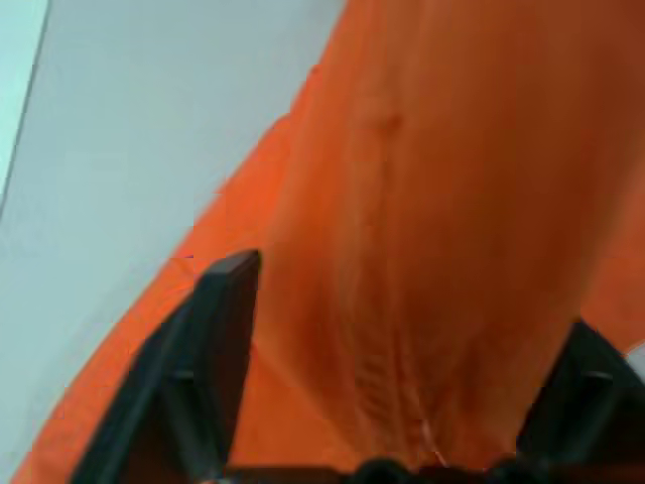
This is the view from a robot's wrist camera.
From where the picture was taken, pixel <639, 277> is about 13.2 centimetres away.
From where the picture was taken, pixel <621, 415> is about 6.5 centimetres away.
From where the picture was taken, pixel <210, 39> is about 22.3 centimetres away.
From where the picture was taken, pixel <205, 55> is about 22.0 centimetres away.
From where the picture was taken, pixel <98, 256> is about 19.2 centimetres away.
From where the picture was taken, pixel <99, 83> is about 22.6 centimetres away.
